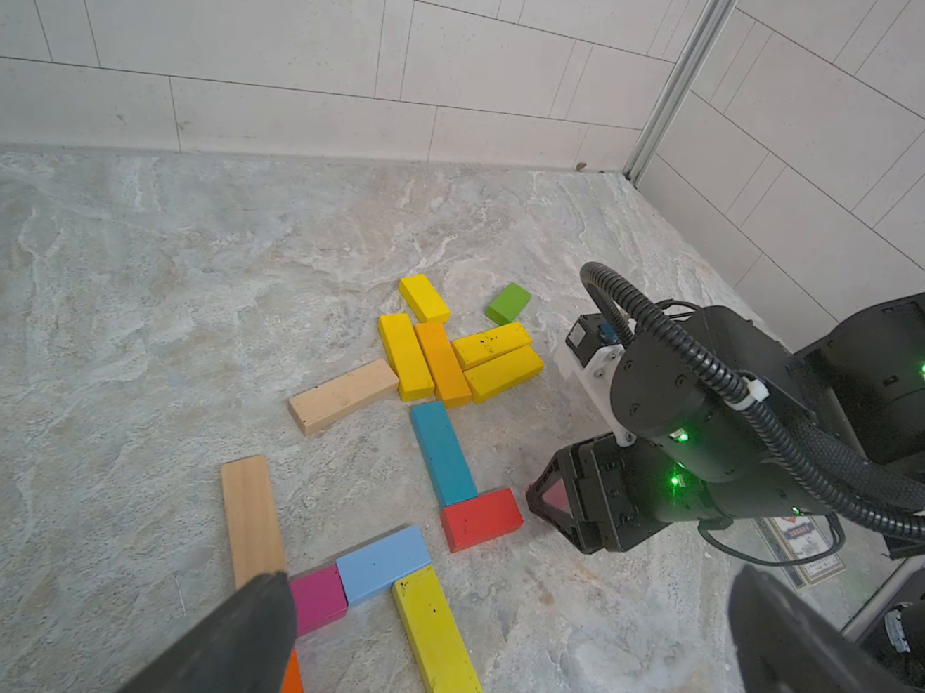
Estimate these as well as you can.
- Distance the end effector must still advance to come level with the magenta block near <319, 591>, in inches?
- 5.3 inches
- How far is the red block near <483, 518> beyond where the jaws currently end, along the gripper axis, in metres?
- 0.201 metres
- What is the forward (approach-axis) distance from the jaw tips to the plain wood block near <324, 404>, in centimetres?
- 25.4 centimetres
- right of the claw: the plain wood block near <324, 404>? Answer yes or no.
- No
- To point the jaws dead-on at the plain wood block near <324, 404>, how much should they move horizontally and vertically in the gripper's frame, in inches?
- Left 6.1 inches, down 5.6 inches
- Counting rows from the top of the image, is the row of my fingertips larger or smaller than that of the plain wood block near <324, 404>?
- Larger
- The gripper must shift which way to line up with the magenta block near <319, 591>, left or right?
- Left
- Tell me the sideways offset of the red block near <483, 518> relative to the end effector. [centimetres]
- Left 2.3 centimetres
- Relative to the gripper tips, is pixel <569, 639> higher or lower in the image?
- Lower
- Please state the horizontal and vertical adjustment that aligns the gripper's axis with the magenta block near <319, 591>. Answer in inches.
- Left 4.9 inches, down 7.6 inches
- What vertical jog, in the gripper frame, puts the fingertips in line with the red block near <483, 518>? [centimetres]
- Down 20.7 centimetres
